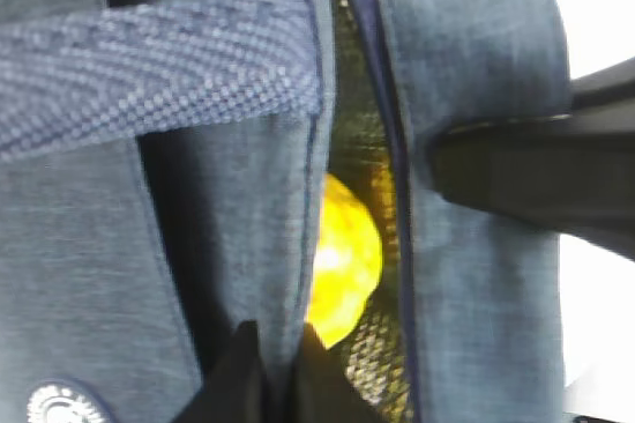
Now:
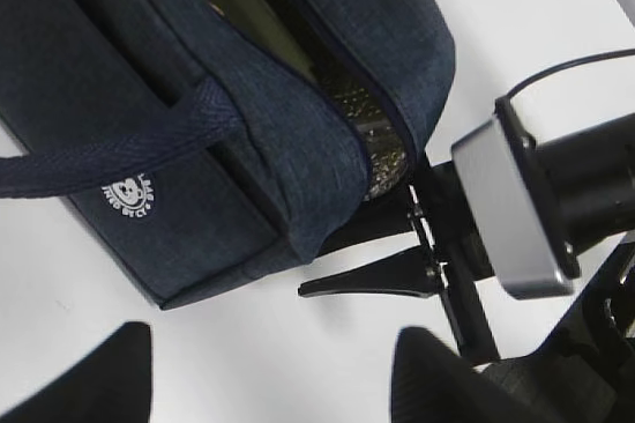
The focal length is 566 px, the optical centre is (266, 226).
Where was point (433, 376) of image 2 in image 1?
on the gripper
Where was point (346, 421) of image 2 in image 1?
out of view
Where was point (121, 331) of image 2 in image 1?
on the gripper
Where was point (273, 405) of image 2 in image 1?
out of view
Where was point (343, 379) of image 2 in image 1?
out of view
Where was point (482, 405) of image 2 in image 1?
on the gripper
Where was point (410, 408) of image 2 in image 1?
on the gripper
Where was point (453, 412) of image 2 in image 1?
on the gripper
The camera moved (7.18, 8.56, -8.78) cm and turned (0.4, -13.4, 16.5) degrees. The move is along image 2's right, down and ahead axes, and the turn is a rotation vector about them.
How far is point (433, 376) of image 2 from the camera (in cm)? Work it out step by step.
Match in image 1: it moves with the camera, so can't triangulate
Depth by eye ≈ 9.8 cm
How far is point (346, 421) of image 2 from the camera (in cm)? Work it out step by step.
Match in image 1: out of view, so can't triangulate
Depth by eye ≈ 40.2 cm
